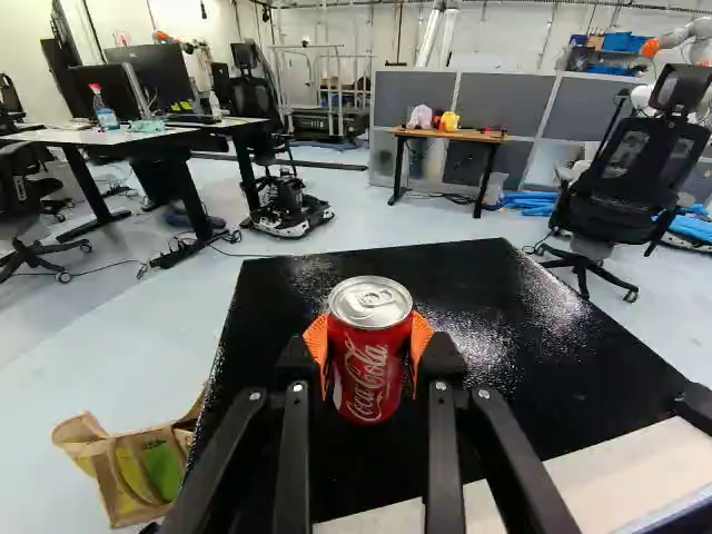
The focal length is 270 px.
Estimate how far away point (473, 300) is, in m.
0.35
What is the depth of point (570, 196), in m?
1.58
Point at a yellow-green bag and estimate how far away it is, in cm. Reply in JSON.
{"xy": [137, 467], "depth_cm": 70.8}
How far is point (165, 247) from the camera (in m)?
1.97
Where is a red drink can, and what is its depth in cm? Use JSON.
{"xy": [369, 306], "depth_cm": 17.1}
